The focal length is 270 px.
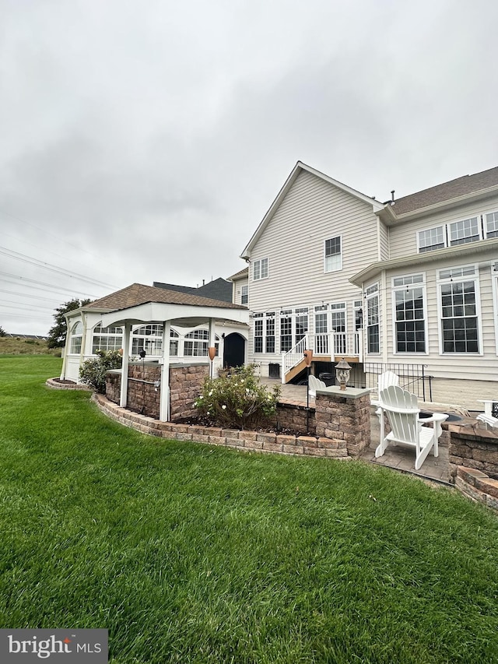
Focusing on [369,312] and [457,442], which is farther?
[369,312]

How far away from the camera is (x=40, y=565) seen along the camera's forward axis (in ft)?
6.38

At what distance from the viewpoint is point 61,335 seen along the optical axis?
2833 cm

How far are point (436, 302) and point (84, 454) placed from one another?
9166mm

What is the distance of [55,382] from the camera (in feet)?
36.0

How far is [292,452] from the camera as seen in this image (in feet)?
13.6

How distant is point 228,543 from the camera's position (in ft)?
7.20

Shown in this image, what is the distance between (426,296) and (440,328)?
3.34 ft

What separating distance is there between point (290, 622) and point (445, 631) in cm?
89

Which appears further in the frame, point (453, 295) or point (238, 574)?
point (453, 295)

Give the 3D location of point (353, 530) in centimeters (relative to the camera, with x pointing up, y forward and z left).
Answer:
(-177, 238, -93)

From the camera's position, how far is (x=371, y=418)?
627 cm

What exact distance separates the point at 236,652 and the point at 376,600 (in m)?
0.94

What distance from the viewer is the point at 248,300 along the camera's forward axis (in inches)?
616

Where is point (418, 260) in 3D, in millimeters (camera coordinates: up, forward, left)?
(2122, 7914, -5016)

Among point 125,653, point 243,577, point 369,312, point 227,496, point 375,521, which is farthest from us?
point 369,312

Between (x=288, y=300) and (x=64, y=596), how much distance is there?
12862 millimetres

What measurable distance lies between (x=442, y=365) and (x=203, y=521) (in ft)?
25.9

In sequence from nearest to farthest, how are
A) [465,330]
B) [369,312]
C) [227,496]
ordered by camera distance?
1. [227,496]
2. [465,330]
3. [369,312]

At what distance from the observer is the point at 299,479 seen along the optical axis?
3.26m

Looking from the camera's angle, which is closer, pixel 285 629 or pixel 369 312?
pixel 285 629

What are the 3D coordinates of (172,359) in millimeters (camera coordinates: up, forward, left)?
(-1326, 13000, 3731)

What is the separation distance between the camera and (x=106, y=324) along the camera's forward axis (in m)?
6.36
